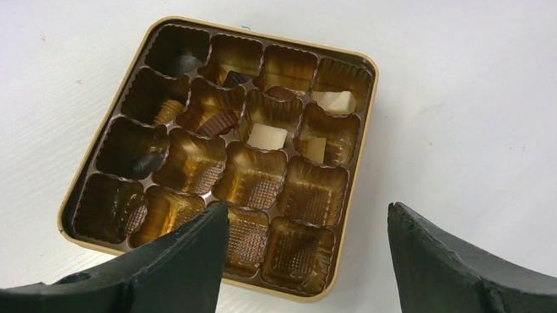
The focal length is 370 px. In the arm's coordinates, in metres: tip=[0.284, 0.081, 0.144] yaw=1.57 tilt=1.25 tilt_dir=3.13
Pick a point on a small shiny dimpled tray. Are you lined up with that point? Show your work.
Small shiny dimpled tray: at (235, 126)
Going straight down, the gripper lands at: (303, 252)
Error right in the image ≈ -0.050 m
Error up in the image ≈ 0.083 m
Image right, in the arm's axes = (cos(yaw), sin(yaw)) = (cos(1.57), sin(1.57)) = (0.001, 1.000)
Image up, in the arm's axes = (-sin(yaw), cos(yaw)) = (-1.000, 0.001)
Move = error right * image right + error up * image up = -0.050 * (0.001, 1.000) + 0.083 * (-1.000, 0.001) = (-0.083, -0.050) m
Target = tip + move = (0.284, 0.081) + (-0.083, -0.050) = (0.201, 0.031) m
Length of the move = sqrt((-0.083)^2 + (-0.050)^2) = 0.097 m
Lined up (within 0.02 m)? 0.097 >= 0.02, so no
